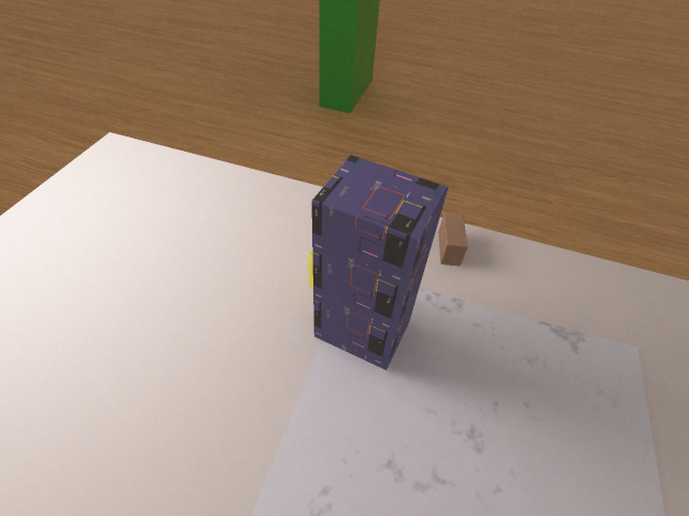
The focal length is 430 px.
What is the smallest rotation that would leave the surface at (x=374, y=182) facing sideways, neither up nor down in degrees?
90
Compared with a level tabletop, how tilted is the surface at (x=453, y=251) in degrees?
88
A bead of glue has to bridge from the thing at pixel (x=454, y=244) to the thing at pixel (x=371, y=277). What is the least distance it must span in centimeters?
8.9
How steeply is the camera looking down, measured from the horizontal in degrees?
49
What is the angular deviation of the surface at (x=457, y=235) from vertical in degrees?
90
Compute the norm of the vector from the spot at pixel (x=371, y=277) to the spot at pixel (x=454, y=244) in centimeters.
17.9
